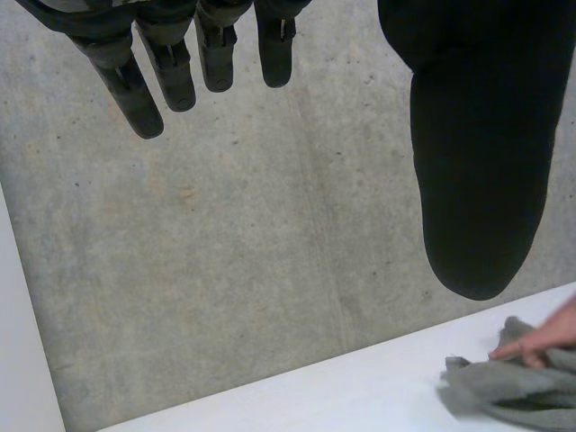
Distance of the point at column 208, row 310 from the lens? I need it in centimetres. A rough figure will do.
Roughly 71cm from the viewpoint.
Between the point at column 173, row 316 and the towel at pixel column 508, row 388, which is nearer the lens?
The towel at pixel column 508, row 388 is nearer the lens.
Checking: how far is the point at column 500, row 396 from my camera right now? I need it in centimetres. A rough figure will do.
45cm from the camera.
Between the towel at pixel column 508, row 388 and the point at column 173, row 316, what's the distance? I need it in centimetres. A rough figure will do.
Straight line: 57cm.
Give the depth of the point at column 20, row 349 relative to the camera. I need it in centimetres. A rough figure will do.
I'd say 59cm.
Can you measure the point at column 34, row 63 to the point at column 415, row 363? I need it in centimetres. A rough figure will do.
Estimated: 90cm.
